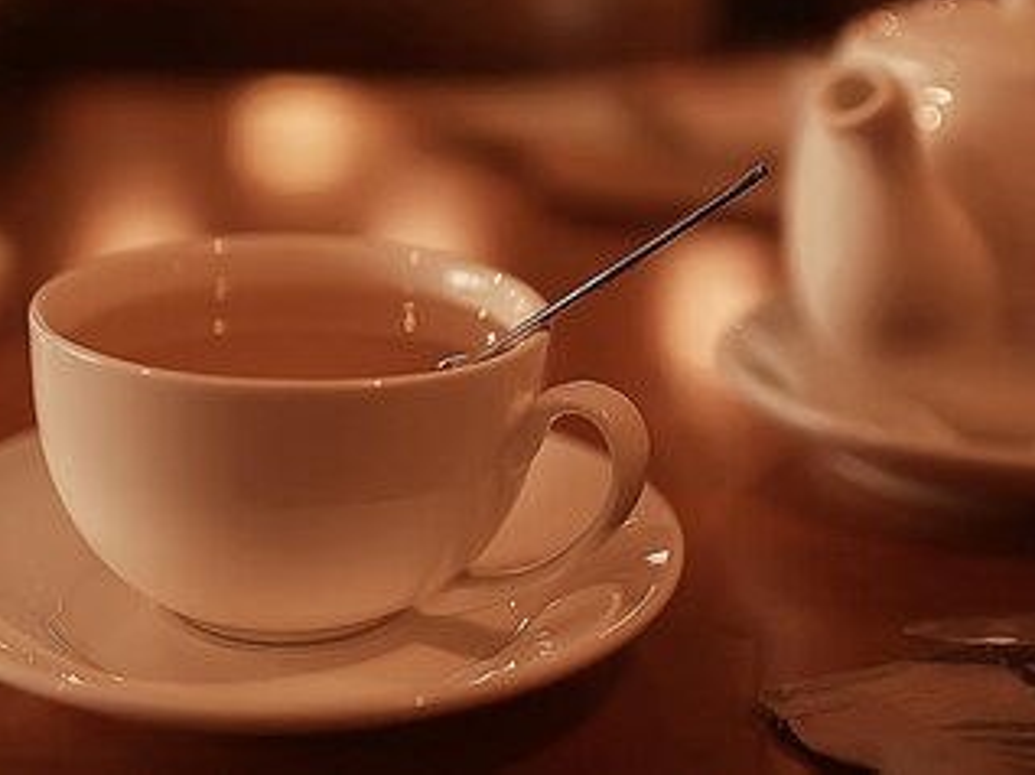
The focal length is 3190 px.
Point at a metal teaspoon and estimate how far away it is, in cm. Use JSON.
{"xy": [610, 271], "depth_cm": 64.5}
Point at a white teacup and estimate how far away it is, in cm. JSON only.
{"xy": [304, 431], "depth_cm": 61.5}
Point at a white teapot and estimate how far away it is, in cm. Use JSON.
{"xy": [1020, 197], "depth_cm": 72.9}
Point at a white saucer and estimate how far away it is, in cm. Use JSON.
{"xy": [196, 678], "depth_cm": 62.4}
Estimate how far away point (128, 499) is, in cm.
62.9
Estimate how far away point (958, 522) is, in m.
0.73
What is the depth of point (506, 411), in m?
0.64
